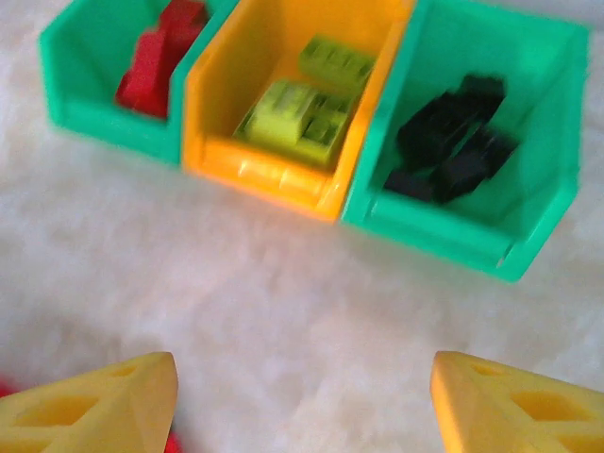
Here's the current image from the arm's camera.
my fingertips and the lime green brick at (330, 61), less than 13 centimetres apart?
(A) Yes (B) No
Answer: B
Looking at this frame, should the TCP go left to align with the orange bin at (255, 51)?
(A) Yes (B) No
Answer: A
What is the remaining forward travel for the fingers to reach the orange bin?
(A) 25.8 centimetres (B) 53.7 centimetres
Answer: A
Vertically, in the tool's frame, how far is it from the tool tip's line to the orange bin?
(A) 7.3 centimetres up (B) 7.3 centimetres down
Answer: A
